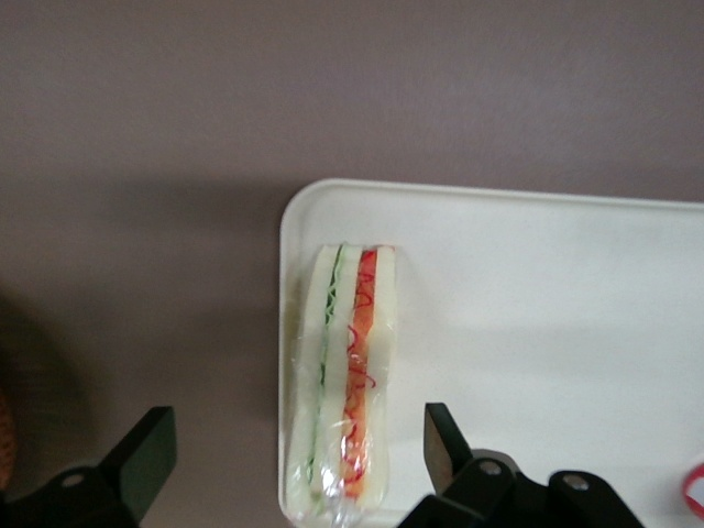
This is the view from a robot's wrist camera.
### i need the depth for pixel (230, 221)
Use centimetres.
Its depth is about 27.5cm.

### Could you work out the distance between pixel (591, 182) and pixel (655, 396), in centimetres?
Approximately 15.8cm.

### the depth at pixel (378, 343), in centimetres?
23.7cm.

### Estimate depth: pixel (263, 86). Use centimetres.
I'd say 25.2cm.

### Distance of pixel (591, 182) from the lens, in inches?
Close to 10.2in.

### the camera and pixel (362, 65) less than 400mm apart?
yes

